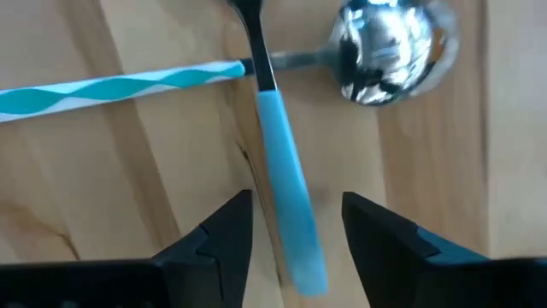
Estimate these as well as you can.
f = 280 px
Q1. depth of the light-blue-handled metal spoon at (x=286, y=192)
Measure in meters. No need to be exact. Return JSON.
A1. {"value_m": 0.10}

